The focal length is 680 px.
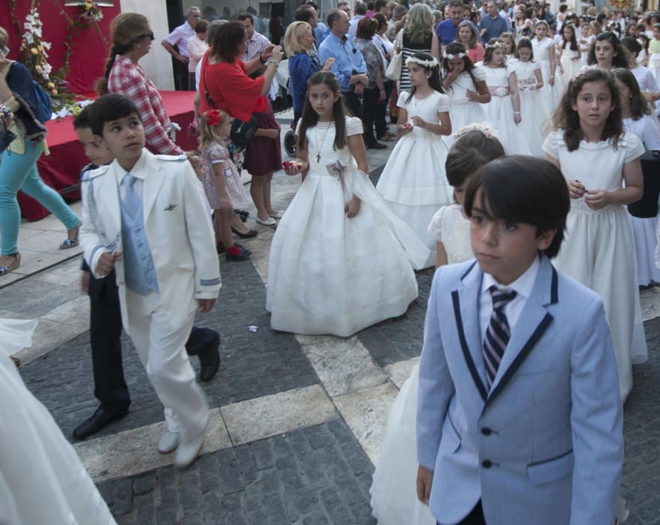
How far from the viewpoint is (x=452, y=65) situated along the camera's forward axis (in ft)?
25.0

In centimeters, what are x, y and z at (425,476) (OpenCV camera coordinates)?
(30, 67, 212)

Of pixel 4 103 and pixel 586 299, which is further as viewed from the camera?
pixel 4 103

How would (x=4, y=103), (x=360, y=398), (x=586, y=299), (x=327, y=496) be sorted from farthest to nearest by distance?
(x=4, y=103), (x=360, y=398), (x=327, y=496), (x=586, y=299)

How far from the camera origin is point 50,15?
10.9 m

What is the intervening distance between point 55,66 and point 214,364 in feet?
28.7

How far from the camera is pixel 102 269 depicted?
3105mm

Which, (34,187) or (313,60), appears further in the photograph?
(313,60)

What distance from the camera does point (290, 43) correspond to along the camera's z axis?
313 inches

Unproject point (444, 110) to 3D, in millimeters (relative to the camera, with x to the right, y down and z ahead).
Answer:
(1062, -1405, 6246)

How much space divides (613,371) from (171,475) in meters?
2.42

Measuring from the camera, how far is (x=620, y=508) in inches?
85.3

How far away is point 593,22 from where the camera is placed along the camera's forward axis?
43.2ft

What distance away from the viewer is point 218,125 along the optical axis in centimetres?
609

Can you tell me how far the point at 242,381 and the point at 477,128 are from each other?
7.14ft

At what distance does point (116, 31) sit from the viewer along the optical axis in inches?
203

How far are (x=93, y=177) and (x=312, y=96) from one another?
1914 mm

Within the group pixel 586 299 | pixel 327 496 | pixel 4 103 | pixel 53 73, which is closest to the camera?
pixel 586 299

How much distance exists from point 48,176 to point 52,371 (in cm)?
387

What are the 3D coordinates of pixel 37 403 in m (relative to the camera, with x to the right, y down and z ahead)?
(-0.98, 0.47, 2.27)

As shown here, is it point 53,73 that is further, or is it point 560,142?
point 53,73

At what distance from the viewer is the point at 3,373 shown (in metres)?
2.06

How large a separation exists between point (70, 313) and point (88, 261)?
2407 mm
